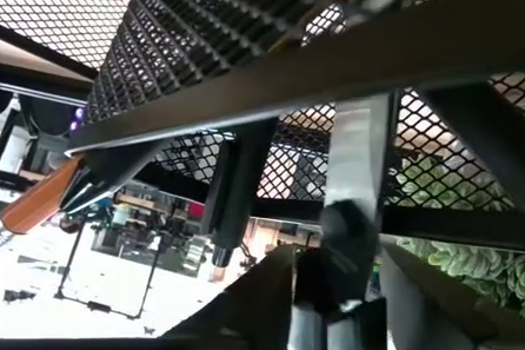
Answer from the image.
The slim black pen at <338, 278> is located 1.7 cm from the end effector's fingertips.
